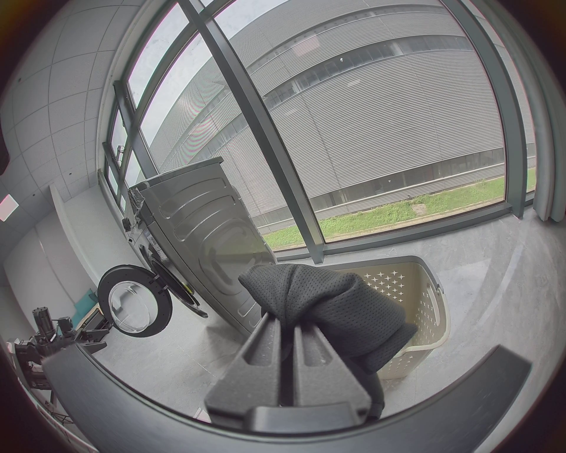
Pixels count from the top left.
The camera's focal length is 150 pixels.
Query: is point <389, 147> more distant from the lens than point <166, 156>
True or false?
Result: False.
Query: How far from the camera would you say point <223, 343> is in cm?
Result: 72.4cm.
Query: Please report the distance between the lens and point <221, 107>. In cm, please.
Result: 83.6cm.
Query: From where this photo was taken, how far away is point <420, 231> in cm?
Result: 75.3cm.
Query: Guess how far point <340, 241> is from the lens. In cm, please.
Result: 106.4cm.
